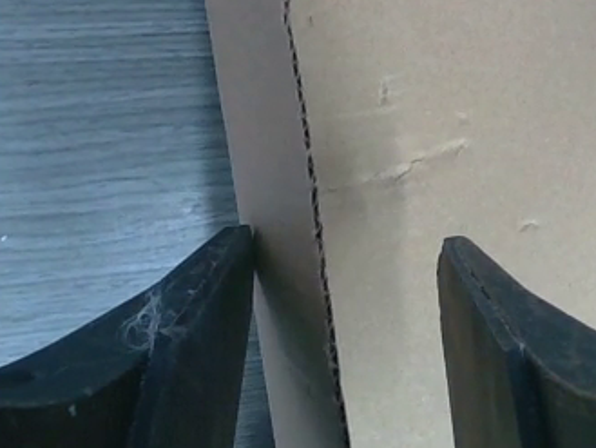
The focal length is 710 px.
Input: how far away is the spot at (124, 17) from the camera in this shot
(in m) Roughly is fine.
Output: 0.19 metres
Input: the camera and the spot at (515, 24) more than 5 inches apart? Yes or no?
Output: yes
